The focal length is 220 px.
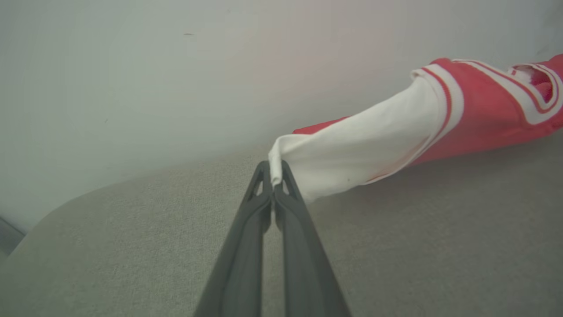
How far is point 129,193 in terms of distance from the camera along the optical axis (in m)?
0.30

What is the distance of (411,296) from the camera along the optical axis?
15.3 centimetres

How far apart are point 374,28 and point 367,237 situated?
384mm

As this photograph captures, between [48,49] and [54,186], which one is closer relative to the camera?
[48,49]

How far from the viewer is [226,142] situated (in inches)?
19.75

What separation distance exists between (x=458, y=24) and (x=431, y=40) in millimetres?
60

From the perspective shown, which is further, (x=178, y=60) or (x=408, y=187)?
(x=178, y=60)

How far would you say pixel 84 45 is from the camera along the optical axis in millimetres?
353

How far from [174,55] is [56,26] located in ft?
0.63

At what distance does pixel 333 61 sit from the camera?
1.390 ft

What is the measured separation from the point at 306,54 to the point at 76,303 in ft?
1.52

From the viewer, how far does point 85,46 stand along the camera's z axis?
35.4cm

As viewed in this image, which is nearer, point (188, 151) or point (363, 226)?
point (363, 226)

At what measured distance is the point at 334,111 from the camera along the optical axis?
0.49 metres

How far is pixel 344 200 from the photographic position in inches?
9.11

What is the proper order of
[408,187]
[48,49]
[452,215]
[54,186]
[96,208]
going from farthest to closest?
[54,186] → [48,49] → [96,208] → [408,187] → [452,215]

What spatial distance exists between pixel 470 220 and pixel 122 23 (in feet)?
1.77

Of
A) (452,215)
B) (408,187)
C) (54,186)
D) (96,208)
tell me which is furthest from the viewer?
(54,186)

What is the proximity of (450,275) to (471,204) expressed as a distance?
8.5 cm

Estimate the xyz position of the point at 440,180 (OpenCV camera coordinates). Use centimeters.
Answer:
(18.0, 3.2, 23.4)

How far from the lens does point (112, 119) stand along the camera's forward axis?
43.6cm

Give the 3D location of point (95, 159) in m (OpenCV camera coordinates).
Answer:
(-0.428, 0.017, 0.484)

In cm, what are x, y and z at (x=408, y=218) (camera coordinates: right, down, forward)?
(12.4, 6.4, 20.4)
